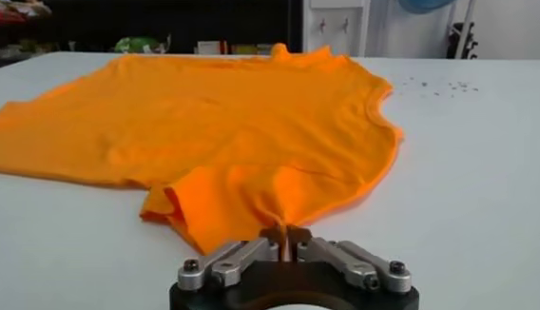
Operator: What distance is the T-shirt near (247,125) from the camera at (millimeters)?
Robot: 381 mm
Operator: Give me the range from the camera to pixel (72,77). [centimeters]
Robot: 60.2 cm
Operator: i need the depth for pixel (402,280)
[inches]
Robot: 5.3 in
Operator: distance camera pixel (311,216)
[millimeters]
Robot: 238 mm
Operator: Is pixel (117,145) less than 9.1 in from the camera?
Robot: no
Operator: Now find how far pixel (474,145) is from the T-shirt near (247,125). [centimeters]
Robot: 25.0 cm
